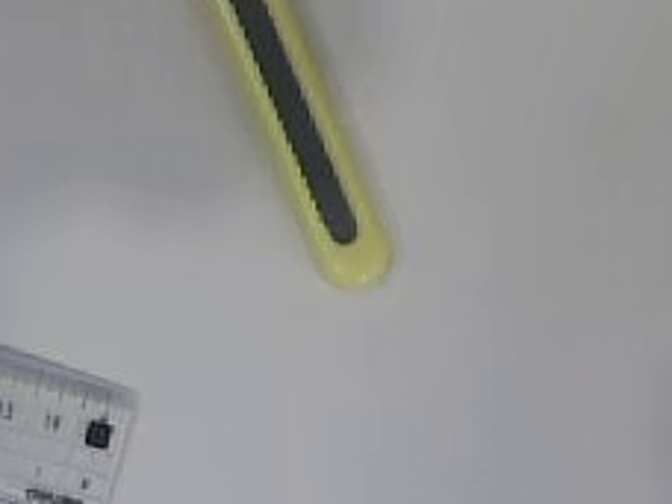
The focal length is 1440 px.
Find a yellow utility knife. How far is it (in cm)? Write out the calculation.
Pixel: (260, 22)
Edge pixels: (230, 53), (300, 23)
Apparent size = √((300 - 230)² + (53 - 23)²) = 76 px
Physical size ≈ 1.6 cm
Distance = focal length × physical size / apparent size = 1440 × 1.6 / 76 = 30.3 cm
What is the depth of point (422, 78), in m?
0.303
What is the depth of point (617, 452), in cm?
31.5
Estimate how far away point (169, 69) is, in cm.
29.6
